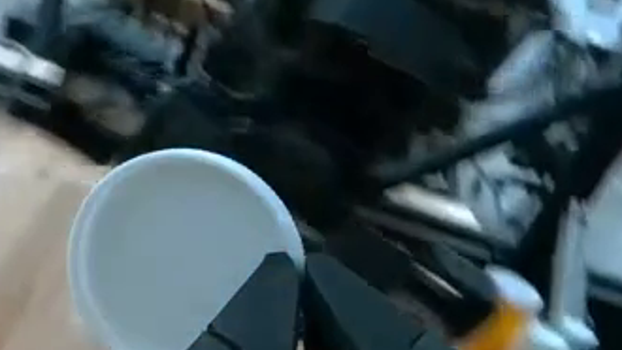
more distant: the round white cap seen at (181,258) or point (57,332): point (57,332)
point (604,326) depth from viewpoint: 0.718 m
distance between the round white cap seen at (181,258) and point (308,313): 0.031 m
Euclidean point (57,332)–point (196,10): 1.317 m
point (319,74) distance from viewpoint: 0.255 m
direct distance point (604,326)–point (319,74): 0.605 m
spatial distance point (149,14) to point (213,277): 1.569 m
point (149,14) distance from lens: 1.561 m
